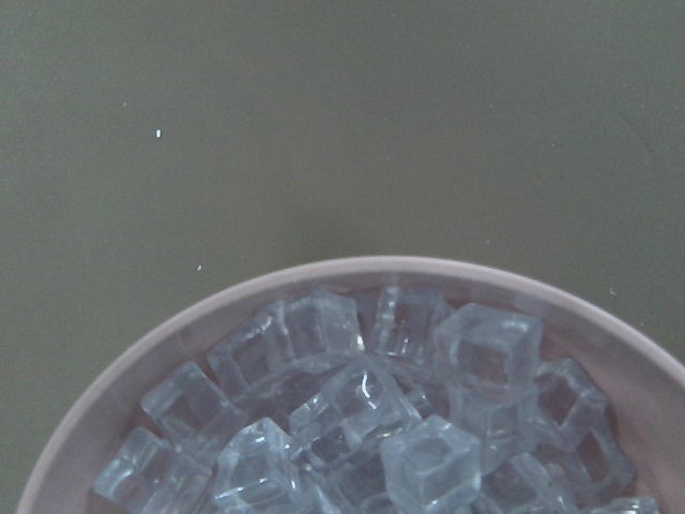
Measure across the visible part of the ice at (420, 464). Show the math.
Physical span ~ 2.8 cm
Opposite edges: (383, 464), (478, 464)
Span in the image = 478 - 383 = 95 px
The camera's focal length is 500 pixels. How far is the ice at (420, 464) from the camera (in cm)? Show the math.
Distance = focal length * physical span / span in the image = 500 * 2.8 / 95 = 14.7 cm
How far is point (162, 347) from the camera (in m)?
0.13
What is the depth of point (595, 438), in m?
0.16
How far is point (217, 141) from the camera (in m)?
0.21
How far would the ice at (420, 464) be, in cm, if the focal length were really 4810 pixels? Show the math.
Distance = focal length * physical span / span in the image = 4810 * 2.8 / 95 = 141.8 cm
